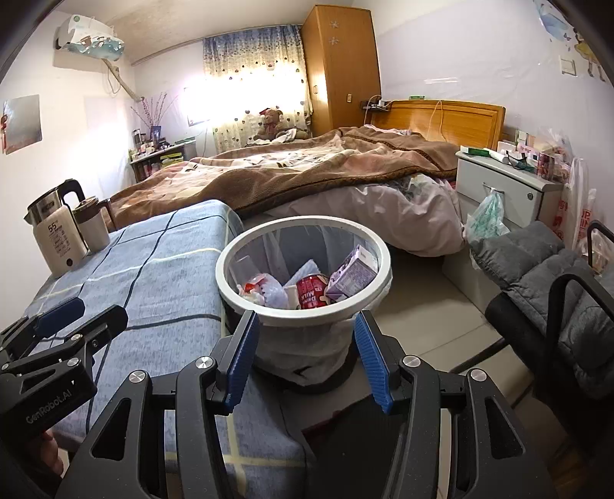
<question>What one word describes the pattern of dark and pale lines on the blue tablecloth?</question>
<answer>Checked</answer>
<question>I'd like the distance from the camera to the purple carton near 353,275.</question>
<answer>The depth is 29.2 cm.</answer>
<question>distance from camera to pixel 448,88?</question>
<answer>It's about 101.5 cm away.</answer>
<question>Which is further into the scene, the hanging plastic bag near 487,219 or pixel 456,227?</question>
<answer>Looks like pixel 456,227.</answer>
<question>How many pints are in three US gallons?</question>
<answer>There are 24 US pints in three US gallons.</answer>
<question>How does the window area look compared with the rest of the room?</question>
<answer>The window area is very bright and overexposed, while the rest of the room is more evenly lit.</answer>
<question>The purple carton near 353,275 is how far from the hanging plastic bag near 487,219?</question>
<answer>Somewhere around 63.1 cm.</answer>
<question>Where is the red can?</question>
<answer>The red can is inside the white lined bin, next to a purple and white box.</answer>
